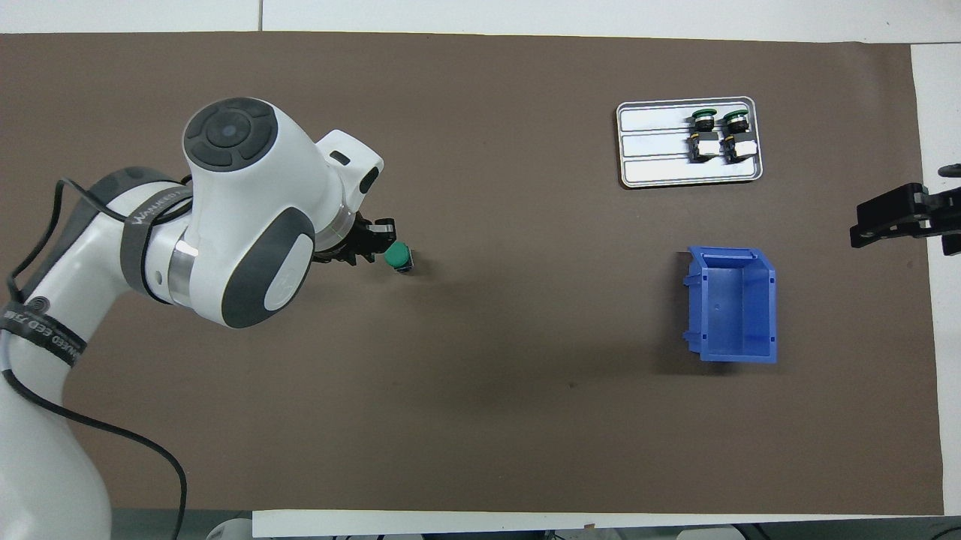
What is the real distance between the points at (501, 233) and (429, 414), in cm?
31.8
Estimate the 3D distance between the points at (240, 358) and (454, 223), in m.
0.411
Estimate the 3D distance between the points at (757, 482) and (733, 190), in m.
0.477
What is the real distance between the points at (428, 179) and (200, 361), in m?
0.477
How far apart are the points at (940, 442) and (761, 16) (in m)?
0.764
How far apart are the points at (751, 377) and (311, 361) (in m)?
0.718
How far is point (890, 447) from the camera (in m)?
0.833
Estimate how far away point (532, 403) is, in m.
0.835
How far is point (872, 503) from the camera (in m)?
0.820
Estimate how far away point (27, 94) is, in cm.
88.0
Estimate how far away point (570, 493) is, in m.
0.820
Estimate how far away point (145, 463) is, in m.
0.814
